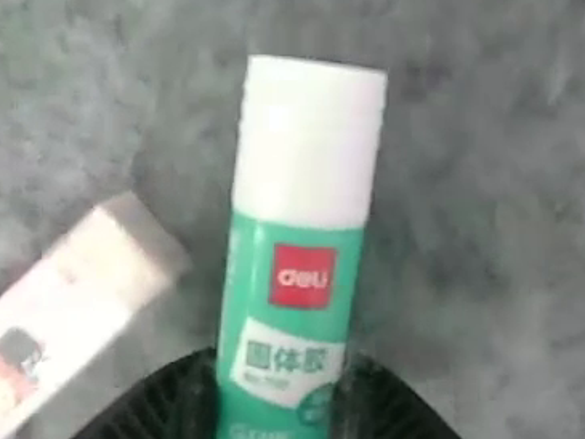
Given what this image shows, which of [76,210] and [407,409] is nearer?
[407,409]

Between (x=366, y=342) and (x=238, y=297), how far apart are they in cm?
4.8

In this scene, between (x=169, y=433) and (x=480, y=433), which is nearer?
(x=169, y=433)

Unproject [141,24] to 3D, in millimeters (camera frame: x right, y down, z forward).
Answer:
(-31, -40, 152)

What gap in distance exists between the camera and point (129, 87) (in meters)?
0.15

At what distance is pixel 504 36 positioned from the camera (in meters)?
0.14

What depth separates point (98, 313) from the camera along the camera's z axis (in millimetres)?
144

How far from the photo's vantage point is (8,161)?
0.530ft

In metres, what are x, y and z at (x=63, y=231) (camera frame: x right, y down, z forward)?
(-0.051, 0.003, 0.162)

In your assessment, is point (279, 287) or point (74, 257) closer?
point (279, 287)

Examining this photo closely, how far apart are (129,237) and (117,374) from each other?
42mm

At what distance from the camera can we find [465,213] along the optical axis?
148 millimetres

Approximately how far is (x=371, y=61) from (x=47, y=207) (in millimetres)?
77

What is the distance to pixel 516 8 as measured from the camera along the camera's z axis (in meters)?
0.14

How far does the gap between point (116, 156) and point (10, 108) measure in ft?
0.08

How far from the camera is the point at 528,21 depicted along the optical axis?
14.0 centimetres

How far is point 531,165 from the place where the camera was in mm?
144

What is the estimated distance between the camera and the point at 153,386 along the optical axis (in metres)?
0.12

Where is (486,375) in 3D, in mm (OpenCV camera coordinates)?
(42, 34, 154)

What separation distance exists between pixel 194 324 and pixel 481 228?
0.219 feet

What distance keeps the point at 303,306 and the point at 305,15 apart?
63 millimetres
